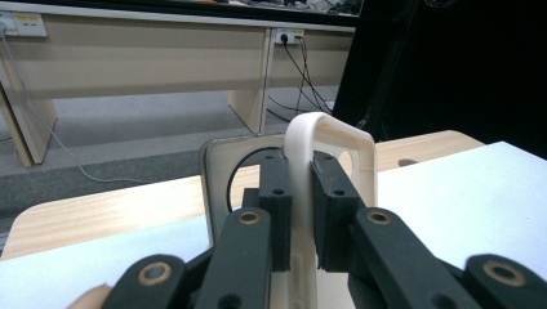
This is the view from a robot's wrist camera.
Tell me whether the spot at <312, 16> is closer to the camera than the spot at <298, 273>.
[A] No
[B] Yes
[A] No
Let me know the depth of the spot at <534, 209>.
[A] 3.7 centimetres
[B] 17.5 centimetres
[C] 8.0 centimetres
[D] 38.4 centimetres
[D] 38.4 centimetres
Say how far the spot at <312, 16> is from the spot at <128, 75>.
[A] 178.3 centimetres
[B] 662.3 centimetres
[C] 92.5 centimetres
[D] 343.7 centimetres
[C] 92.5 centimetres
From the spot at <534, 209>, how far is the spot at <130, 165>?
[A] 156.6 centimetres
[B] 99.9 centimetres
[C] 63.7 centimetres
[A] 156.6 centimetres
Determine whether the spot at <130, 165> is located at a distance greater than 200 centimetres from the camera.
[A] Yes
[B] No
[B] No
